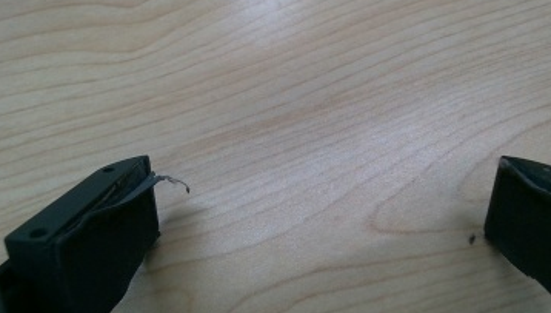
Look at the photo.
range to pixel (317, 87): 13 centimeters.
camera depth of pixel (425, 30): 14 centimeters.
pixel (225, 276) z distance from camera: 11 centimeters.
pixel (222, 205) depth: 12 centimeters.
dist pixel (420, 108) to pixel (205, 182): 8 centimeters.
